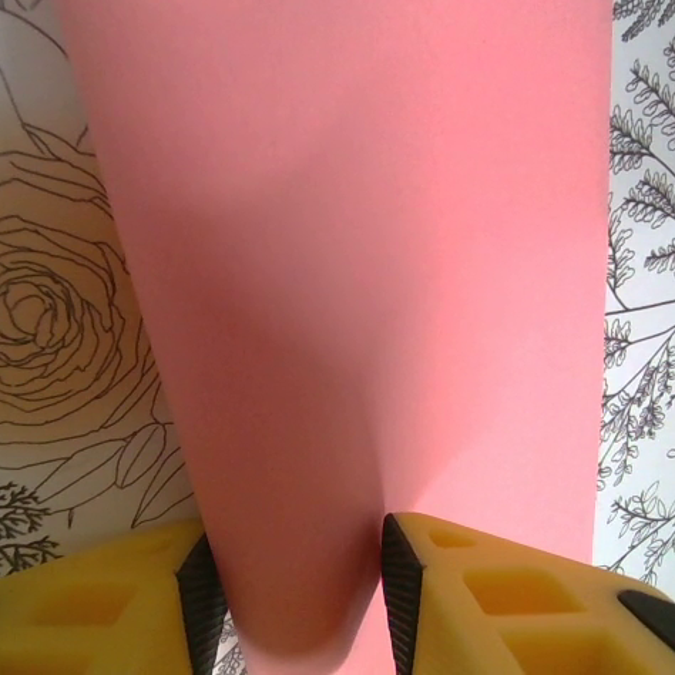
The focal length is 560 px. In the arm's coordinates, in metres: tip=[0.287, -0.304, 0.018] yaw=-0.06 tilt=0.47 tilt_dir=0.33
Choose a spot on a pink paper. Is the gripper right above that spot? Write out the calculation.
Pink paper: pixel (356, 177)
Where the gripper would land: (300, 537)
Error right in the picture: about 0.009 m
Error up in the picture: about 0.059 m
Picture right, in the arm's axes = (cos(yaw), sin(yaw)) = (cos(-0.06), sin(-0.06)) = (0.998, -0.060)
Picture up, in the arm's axes = (-sin(yaw), cos(yaw)) = (0.060, 0.998)
Move = error right * picture right + error up * picture up = 0.009 * (0.998, -0.060) + 0.059 * (0.060, 0.998) = (0.013, 0.058) m
Target = tip + move = (0.287, -0.304) + (0.013, 0.058) = (0.300, -0.246) m
Distance to move = sqrt(0.013^2 + 0.058^2) = 0.059 m
Lined up (within 0.02 m)? 0.059 >= 0.02, so no
